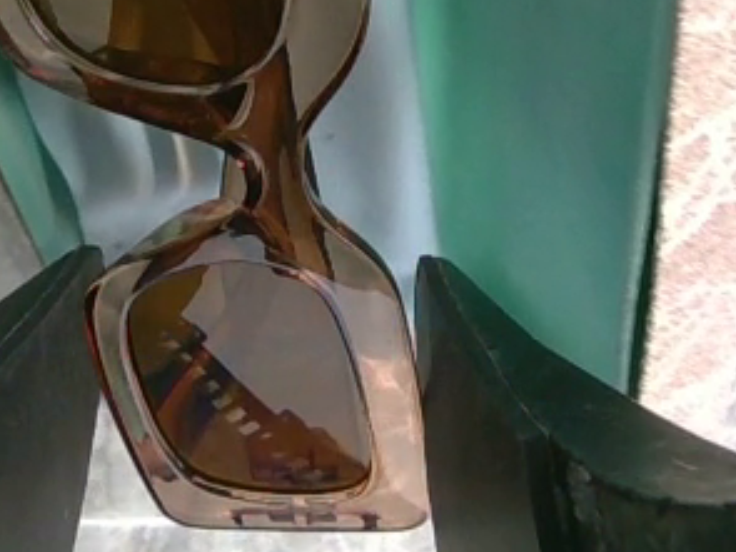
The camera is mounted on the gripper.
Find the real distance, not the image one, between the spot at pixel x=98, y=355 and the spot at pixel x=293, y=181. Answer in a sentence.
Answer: The real-world distance between the spot at pixel x=98, y=355 and the spot at pixel x=293, y=181 is approximately 1.5 in.
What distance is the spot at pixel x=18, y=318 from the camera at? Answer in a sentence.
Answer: Measured from the camera, the spot at pixel x=18, y=318 is 4.4 in away.
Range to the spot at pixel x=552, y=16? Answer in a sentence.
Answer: From the lens, the spot at pixel x=552, y=16 is about 4.4 in away.
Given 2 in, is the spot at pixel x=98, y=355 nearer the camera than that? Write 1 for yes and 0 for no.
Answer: 0
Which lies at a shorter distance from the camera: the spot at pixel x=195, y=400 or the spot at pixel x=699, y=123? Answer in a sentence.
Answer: Between the spot at pixel x=195, y=400 and the spot at pixel x=699, y=123, the one more in the foreground is the spot at pixel x=699, y=123.
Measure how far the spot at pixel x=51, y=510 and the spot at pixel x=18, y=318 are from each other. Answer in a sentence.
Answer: The direct distance between the spot at pixel x=51, y=510 and the spot at pixel x=18, y=318 works out to 0.9 in.
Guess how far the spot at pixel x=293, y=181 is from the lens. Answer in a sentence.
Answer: From the viewpoint of this photo, the spot at pixel x=293, y=181 is 4.5 in away.
